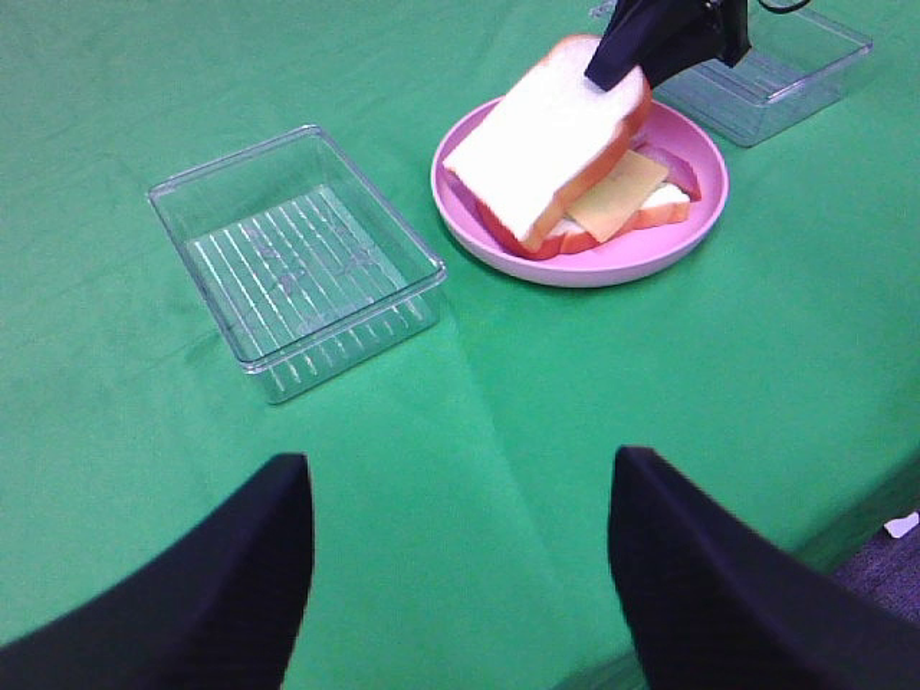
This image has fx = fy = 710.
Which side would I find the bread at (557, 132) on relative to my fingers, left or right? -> right
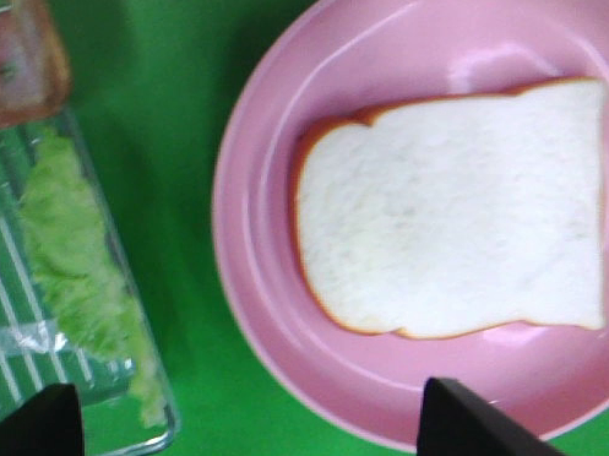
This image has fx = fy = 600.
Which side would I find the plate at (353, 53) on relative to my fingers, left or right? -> right
